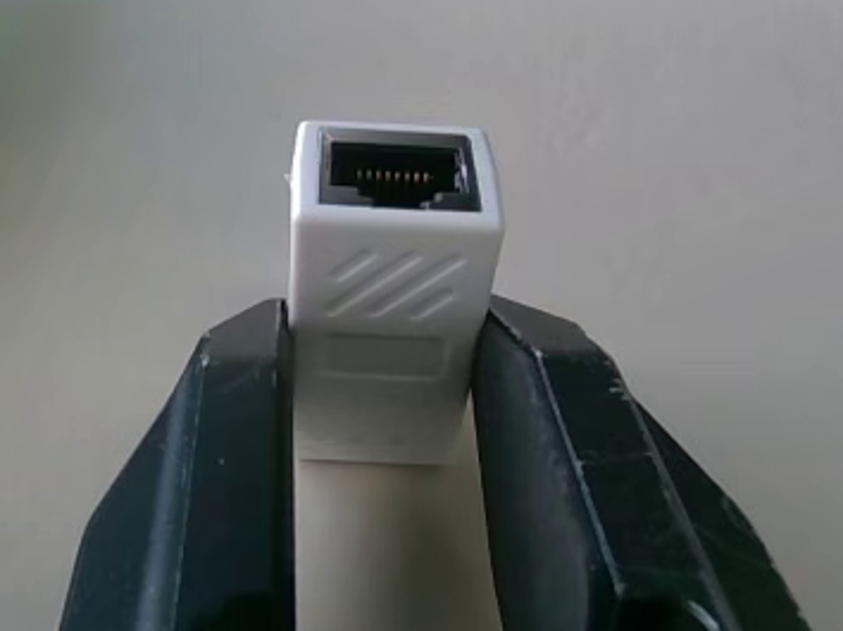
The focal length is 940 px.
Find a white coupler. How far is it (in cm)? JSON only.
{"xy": [386, 279], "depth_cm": 8.9}
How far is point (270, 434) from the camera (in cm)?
7.1
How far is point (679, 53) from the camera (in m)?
0.18
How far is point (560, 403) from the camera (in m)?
0.07
